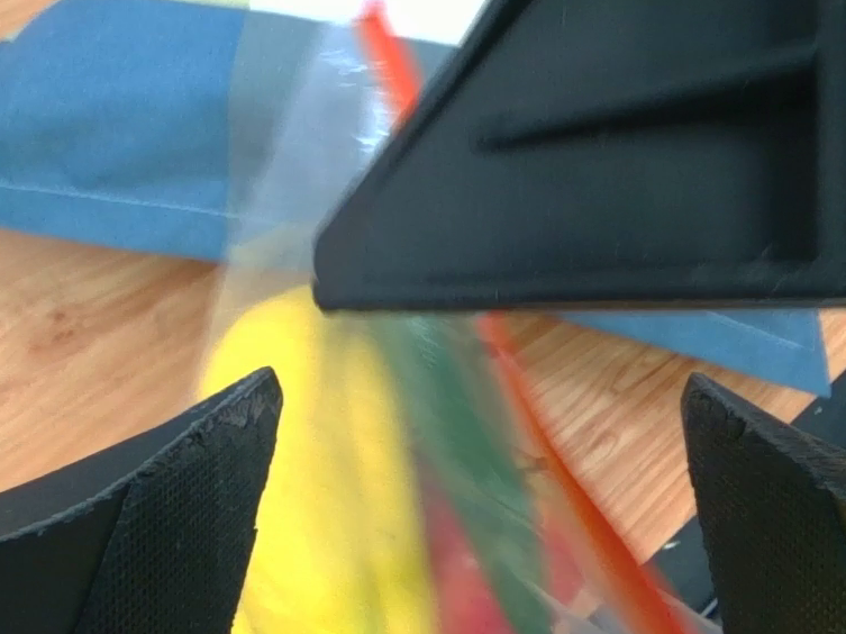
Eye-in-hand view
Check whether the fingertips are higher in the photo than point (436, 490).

yes

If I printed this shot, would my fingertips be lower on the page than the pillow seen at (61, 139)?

yes

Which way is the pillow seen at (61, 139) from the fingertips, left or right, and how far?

left 7 inches

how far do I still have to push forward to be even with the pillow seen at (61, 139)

6 inches

